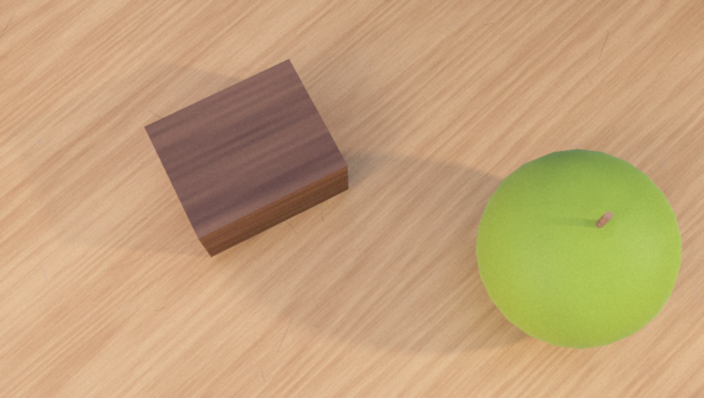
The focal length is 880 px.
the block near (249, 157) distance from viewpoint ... 0.314 m
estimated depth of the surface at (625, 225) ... 0.271 m
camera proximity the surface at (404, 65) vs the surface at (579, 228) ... The surface at (579, 228)
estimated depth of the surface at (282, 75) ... 0.323 m
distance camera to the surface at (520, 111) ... 0.349 m
